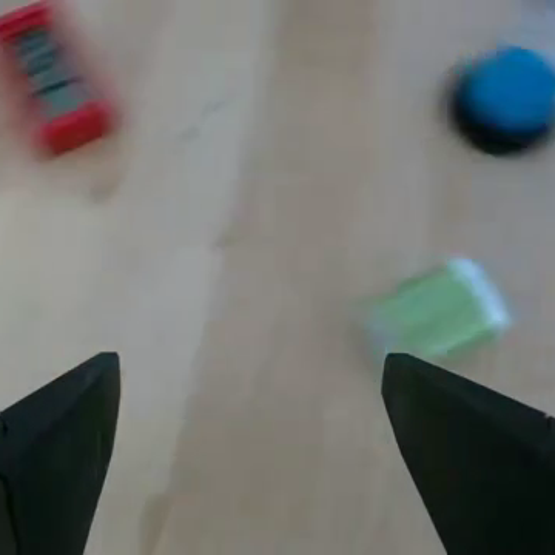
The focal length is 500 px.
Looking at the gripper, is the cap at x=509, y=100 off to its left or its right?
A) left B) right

B

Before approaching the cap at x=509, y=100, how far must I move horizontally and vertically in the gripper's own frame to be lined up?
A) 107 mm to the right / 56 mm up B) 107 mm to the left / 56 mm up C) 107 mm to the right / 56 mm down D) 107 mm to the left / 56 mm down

A

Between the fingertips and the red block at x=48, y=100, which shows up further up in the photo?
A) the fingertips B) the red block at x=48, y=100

B

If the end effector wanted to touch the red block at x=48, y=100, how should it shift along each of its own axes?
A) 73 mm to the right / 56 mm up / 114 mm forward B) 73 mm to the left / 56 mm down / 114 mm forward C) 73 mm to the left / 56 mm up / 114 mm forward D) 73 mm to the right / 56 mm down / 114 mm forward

C

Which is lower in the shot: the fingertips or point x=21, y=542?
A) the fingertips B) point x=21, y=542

B

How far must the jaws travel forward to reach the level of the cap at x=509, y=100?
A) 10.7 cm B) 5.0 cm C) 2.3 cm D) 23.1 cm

A

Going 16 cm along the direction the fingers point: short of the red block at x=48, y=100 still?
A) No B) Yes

A

